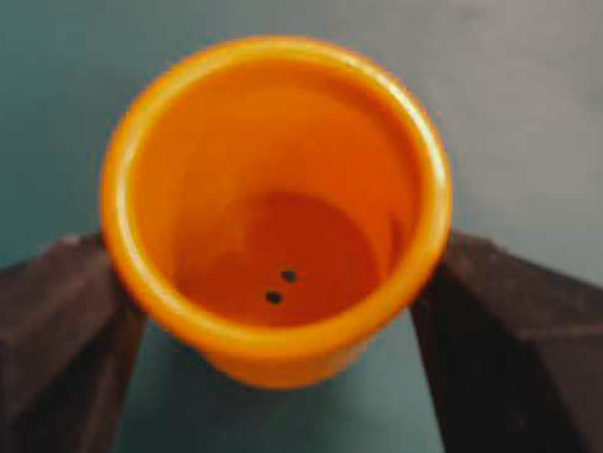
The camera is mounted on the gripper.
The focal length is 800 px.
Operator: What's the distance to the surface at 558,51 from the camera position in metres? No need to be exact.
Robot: 0.22
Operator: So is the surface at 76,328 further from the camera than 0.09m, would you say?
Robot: Yes
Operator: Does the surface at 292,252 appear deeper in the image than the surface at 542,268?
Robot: Yes
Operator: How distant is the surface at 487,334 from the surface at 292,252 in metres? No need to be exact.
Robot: 0.06
